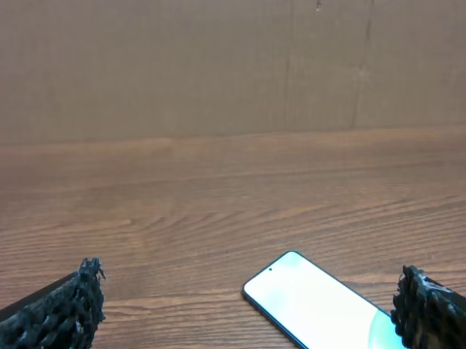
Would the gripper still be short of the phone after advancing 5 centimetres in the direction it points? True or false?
True
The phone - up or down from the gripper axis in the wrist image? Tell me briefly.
Go down.
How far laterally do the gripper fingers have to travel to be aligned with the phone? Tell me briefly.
It comes to 6.2 centimetres to the right.
